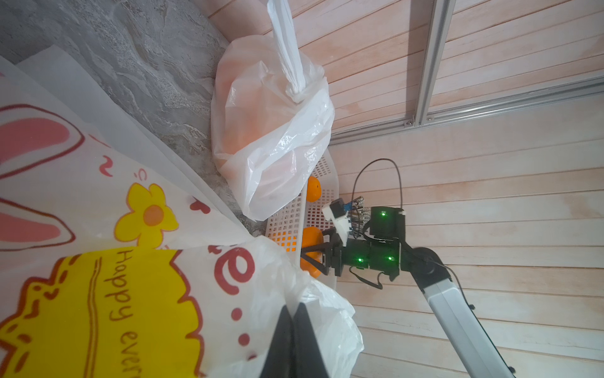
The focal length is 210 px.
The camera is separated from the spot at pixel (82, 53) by 20 centimeters.
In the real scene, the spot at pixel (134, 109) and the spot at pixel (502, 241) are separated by 89 centimeters, point to point.
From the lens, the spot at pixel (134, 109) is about 24 centimeters away.
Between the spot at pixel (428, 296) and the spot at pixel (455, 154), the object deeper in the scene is the spot at pixel (455, 154).
